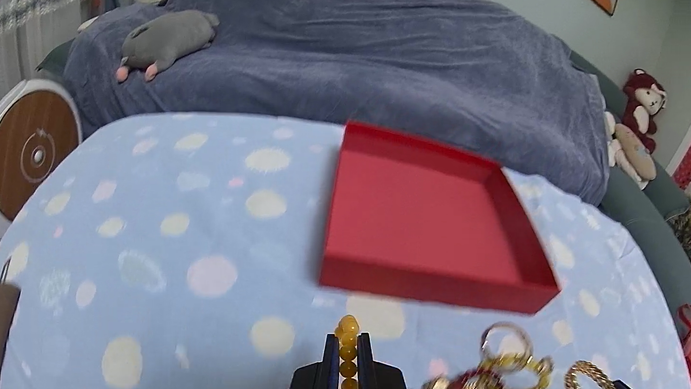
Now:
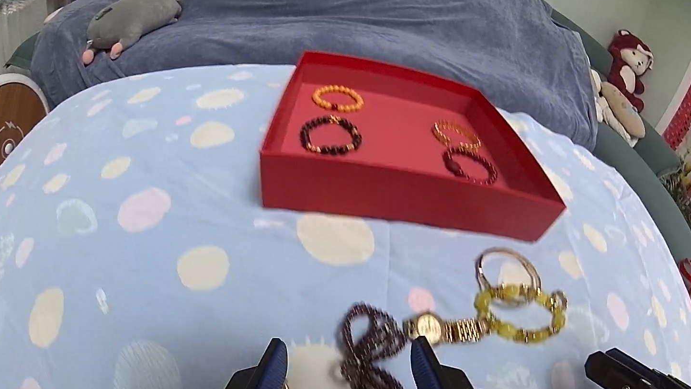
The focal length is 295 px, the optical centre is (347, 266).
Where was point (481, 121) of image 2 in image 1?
[500, 197]
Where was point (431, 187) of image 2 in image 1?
[453, 281]
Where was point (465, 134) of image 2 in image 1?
[484, 211]
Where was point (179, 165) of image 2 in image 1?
[239, 234]
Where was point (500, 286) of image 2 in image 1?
[499, 356]
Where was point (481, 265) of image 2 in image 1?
[487, 338]
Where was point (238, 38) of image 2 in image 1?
[273, 75]
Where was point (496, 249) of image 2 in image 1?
[500, 324]
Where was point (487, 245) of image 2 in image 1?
[494, 320]
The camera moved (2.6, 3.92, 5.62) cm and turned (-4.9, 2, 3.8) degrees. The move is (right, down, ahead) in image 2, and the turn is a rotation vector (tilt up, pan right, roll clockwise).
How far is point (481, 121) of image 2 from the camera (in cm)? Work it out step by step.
In image 1: (500, 197)
Lens distortion: too large to triangulate
Depth: about 32.3 cm
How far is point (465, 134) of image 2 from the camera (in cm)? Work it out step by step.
In image 1: (484, 211)
Lens distortion: too large to triangulate
Depth: about 32.3 cm
